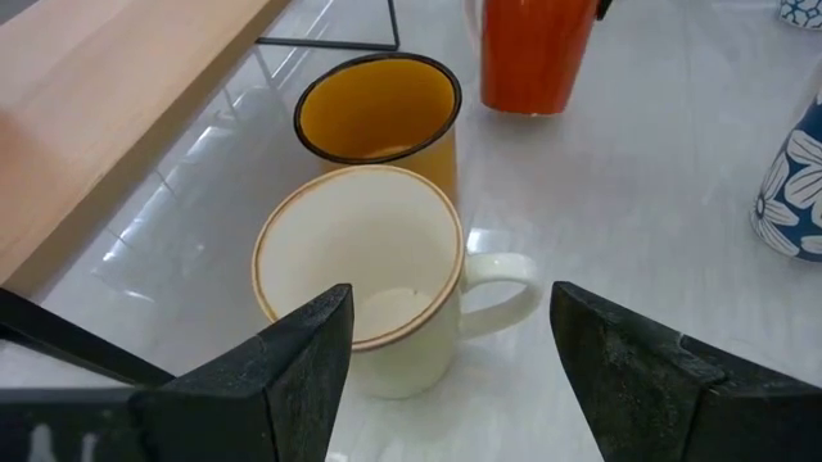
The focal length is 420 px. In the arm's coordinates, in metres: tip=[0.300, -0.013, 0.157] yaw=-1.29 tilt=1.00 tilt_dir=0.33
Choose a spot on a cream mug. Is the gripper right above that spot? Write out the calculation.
Cream mug: pixel (364, 230)
Where the gripper would land: (456, 441)
Error right in the image ≈ -0.037 m
Error up in the image ≈ 0.067 m
Image right, in the arm's axes = (cos(yaw), sin(yaw)) = (cos(-1.29), sin(-1.29)) = (0.277, -0.961)
Image up, in the arm's axes = (-sin(yaw), cos(yaw)) = (0.961, 0.277)
Move = error right × image right + error up × image up = -0.037 × (0.277, -0.961) + 0.067 × (0.961, 0.277) = (0.054, 0.054) m
Target = tip + move = (0.300, -0.013) + (0.054, 0.054) = (0.354, 0.041) m
Distance to move = √(0.054² + 0.054²) = 0.076 m
Lined up (within 0.02 m)? 0.076 ≥ 0.02, so no
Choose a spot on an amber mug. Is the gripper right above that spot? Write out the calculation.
Amber mug: pixel (378, 109)
Where the gripper would land: (456, 441)
Error right in the image ≈ -0.046 m
Error up in the image ≈ 0.229 m
Image right, in the arm's axes = (cos(yaw), sin(yaw)) = (cos(-1.29), sin(-1.29)) = (0.277, -0.961)
Image up, in the arm's axes = (-sin(yaw), cos(yaw)) = (0.961, 0.277)
Move = error right × image right + error up × image up = -0.046 × (0.277, -0.961) + 0.229 × (0.961, 0.277) = (0.207, 0.108) m
Target = tip + move = (0.300, -0.013) + (0.207, 0.108) = (0.507, 0.095) m
Distance to move = √(0.207² + 0.108²) = 0.233 m
Lined up (within 0.02 m)? 0.233 ≥ 0.02, so no
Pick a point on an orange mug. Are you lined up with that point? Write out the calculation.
Orange mug: pixel (532, 42)
Where the gripper would land: (456, 441)
Error right in the image ≈ 0.073 m
Error up in the image ≈ 0.244 m
Image right, in the arm's axes = (cos(yaw), sin(yaw)) = (cos(-1.29), sin(-1.29)) = (0.277, -0.961)
Image up, in the arm's axes = (-sin(yaw), cos(yaw)) = (0.961, 0.277)
Move = error right × image right + error up × image up = 0.073 × (0.277, -0.961) + 0.244 × (0.961, 0.277) = (0.255, -0.003) m
Target = tip + move = (0.300, -0.013) + (0.255, -0.003) = (0.555, -0.016) m
Distance to move = √(0.255² + (-0.003)²) = 0.255 m
Lined up (within 0.02 m)? 0.255 ≥ 0.02, so no
